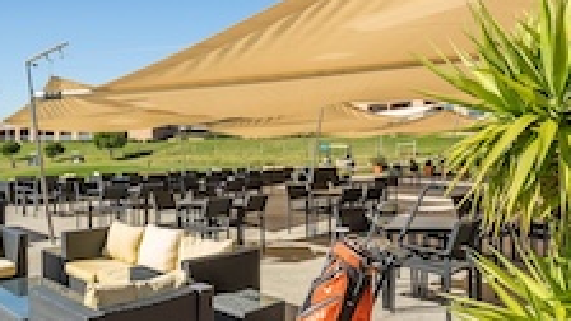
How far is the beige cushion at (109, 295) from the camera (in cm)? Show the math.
Endpoints: (82, 297), (134, 295)
Real span ≈ 30.5 cm
Span in pixels = √((134 - 82)² + (297 - 295)²) = 52 px
Focal length ≈ 530 px
Distance from the camera = focal length · real span / span in pixels = 530 · 30.5 / 52 = 310.9 cm
